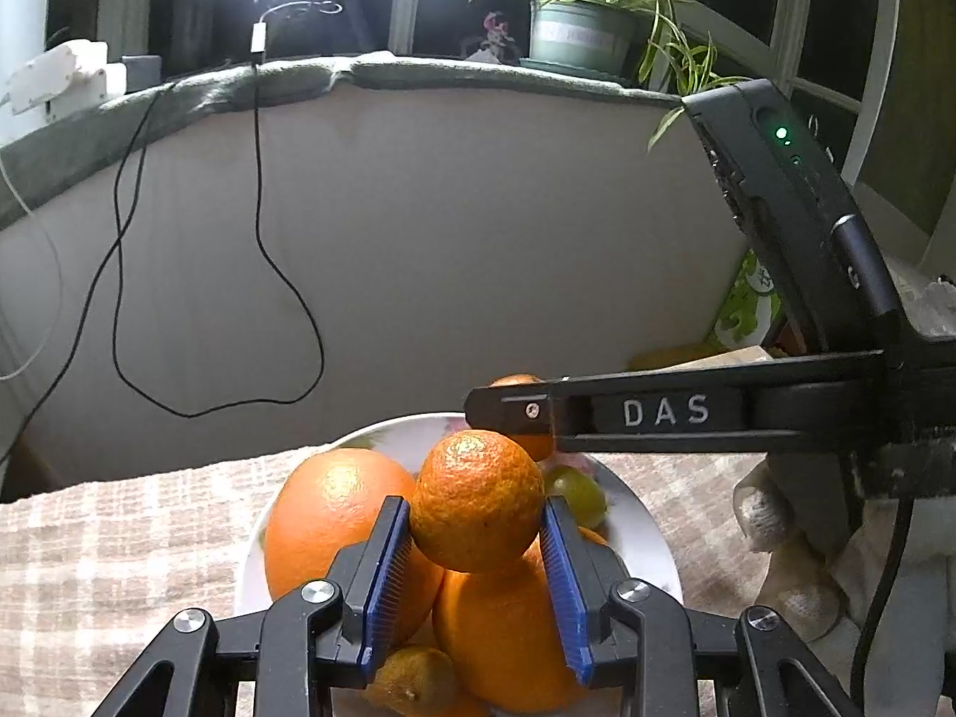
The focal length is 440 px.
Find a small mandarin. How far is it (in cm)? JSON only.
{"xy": [478, 500], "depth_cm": 10.3}
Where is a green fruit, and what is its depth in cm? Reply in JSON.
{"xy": [581, 496], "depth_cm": 17.7}
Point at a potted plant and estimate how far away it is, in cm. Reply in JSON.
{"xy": [581, 28], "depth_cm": 38.2}
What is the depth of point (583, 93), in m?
0.397
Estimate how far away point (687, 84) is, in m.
0.318
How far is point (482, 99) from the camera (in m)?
0.370
